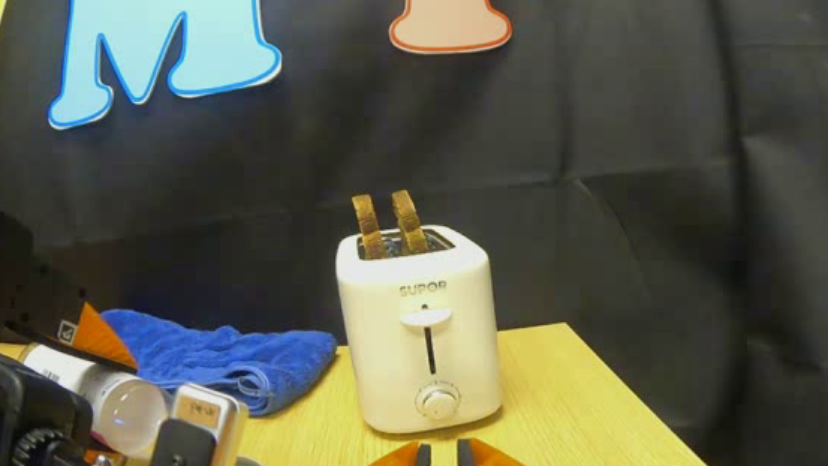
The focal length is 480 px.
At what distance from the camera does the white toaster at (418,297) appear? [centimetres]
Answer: 34.6 centimetres.
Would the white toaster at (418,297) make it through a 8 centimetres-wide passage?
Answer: No.
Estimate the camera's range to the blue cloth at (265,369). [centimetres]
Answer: 42.1 centimetres.
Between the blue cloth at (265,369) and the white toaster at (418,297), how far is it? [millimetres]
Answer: 193 millimetres.
